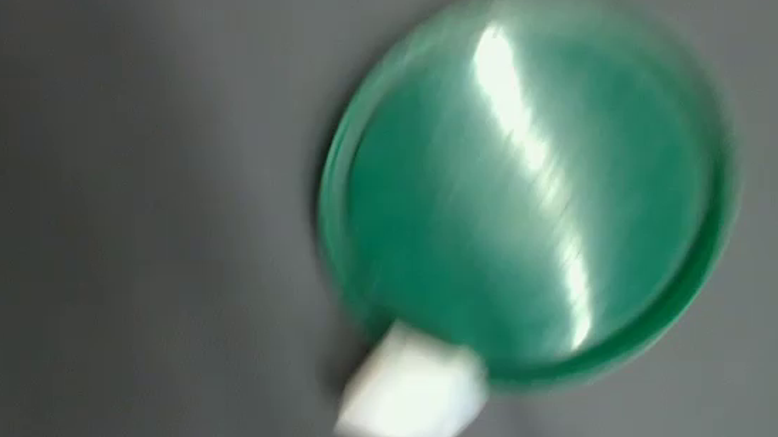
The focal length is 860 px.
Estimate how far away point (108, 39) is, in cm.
17.2
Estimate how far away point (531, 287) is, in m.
0.190
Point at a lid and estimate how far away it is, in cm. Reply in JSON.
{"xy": [523, 193], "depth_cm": 18.4}
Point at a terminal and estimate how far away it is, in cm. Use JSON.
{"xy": [409, 395], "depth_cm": 18.5}
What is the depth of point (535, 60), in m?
0.176
